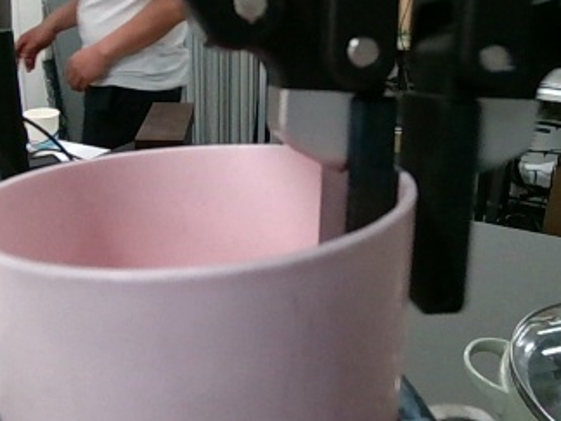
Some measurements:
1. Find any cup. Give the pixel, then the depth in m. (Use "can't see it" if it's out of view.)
(194, 357), 0.081 m
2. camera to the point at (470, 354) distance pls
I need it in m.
0.594 m
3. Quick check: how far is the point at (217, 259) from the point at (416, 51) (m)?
0.058 m
